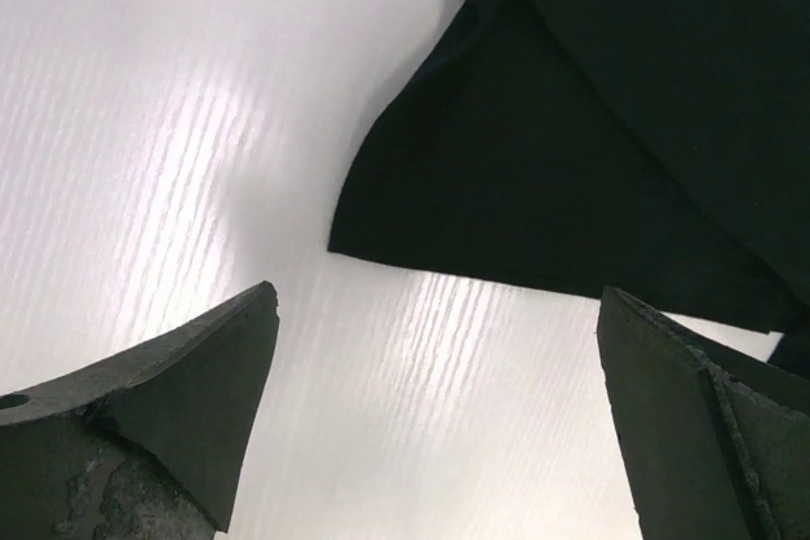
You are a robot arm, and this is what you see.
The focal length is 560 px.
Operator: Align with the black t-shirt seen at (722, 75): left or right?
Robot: Aligning the TCP with the black t-shirt seen at (722, 75) requires a shift to the right.
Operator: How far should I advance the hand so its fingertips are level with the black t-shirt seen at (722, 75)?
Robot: In the gripper's forward direction, the gap from the tips to the black t-shirt seen at (722, 75) measures 12.5 centimetres.
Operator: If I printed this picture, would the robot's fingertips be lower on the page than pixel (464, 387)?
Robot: No.
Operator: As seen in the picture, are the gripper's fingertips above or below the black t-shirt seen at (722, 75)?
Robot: The gripper's fingertips appear below the black t-shirt seen at (722, 75) in the picture.
